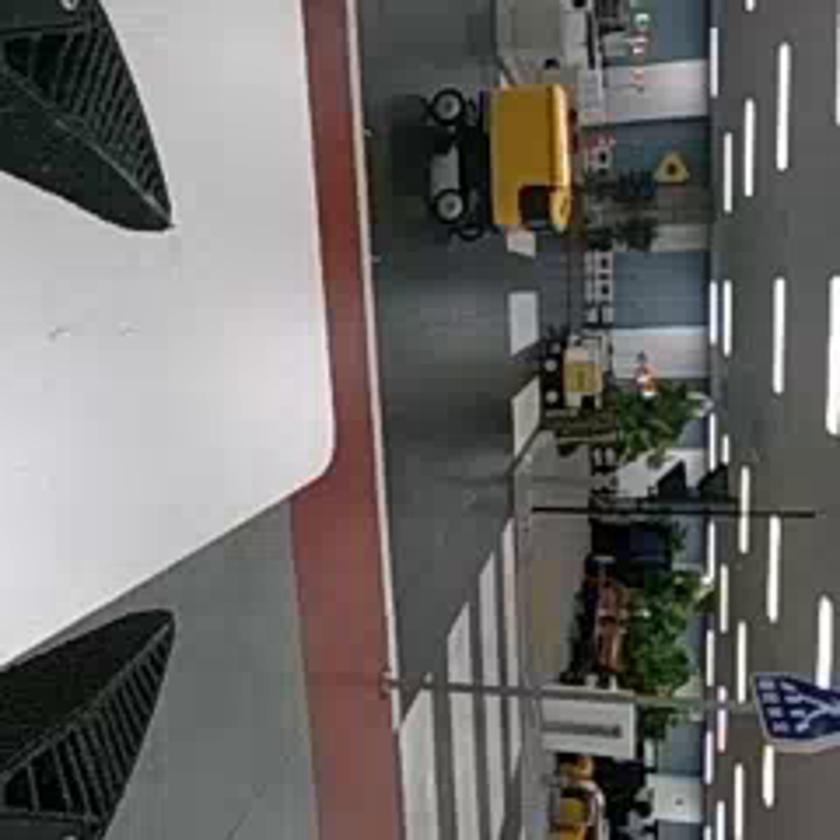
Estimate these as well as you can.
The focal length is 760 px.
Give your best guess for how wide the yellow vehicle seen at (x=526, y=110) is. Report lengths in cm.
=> Just about 40.8 cm.
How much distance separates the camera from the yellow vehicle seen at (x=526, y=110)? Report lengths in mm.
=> The camera is 4019 mm from the yellow vehicle seen at (x=526, y=110).
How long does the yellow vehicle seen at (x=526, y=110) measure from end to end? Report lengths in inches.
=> It measures roughly 29.3 in.
